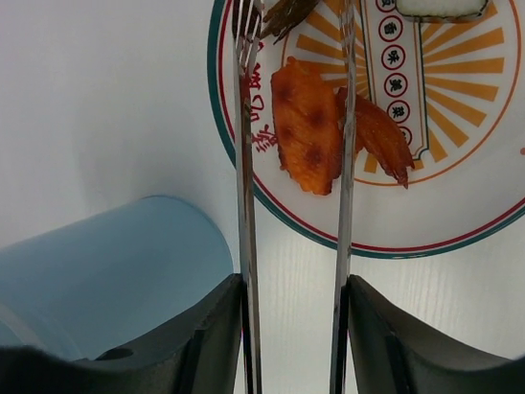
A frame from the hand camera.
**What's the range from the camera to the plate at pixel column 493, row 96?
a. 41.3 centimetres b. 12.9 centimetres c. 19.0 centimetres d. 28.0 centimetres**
c.

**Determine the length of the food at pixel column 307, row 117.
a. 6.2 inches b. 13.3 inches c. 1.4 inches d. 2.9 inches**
d.

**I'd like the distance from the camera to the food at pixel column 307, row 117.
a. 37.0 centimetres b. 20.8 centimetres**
b.

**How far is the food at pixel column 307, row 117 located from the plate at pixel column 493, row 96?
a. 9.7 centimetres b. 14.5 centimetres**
a.

